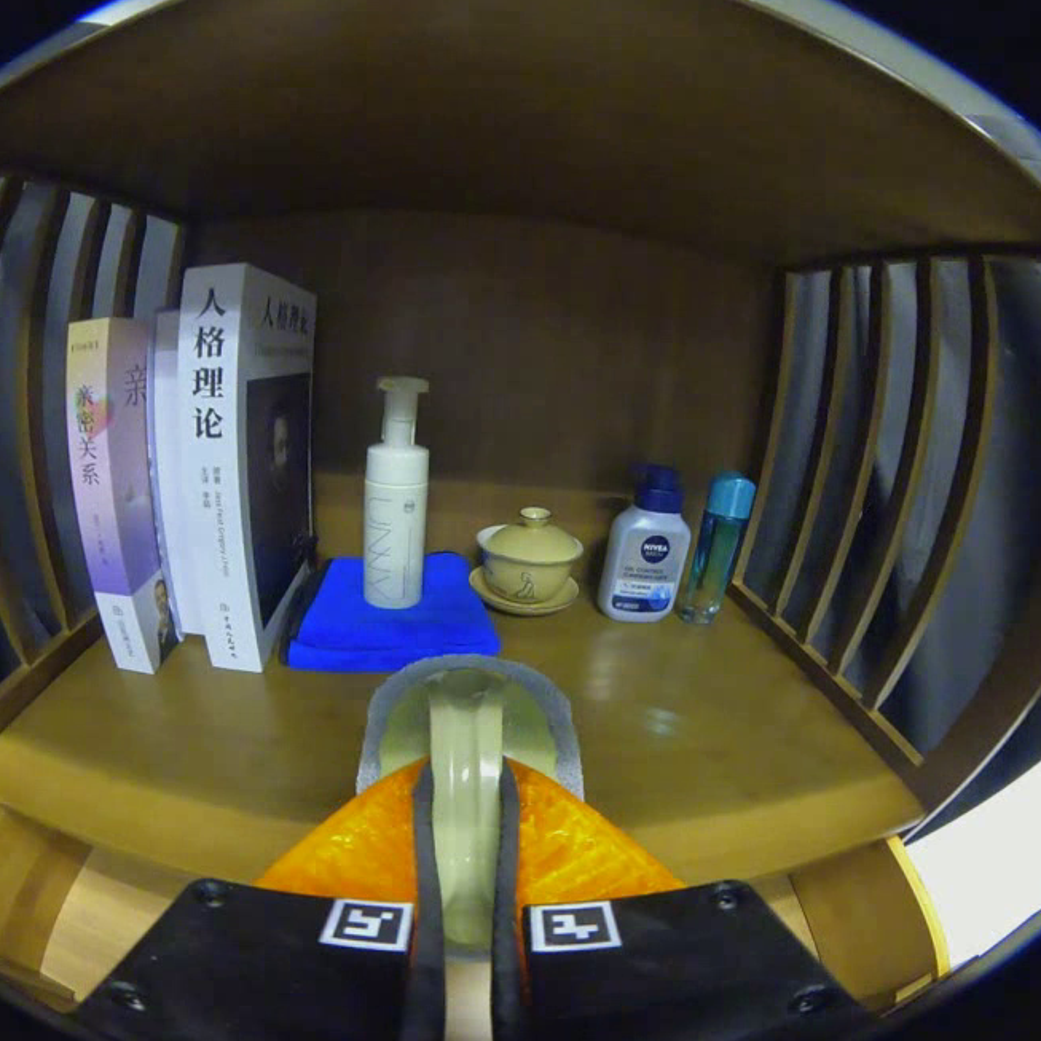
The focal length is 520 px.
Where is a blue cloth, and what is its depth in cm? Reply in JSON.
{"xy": [359, 640], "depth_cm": 31.4}
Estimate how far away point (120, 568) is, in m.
0.242
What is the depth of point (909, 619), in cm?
23.3
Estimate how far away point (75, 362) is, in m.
0.191
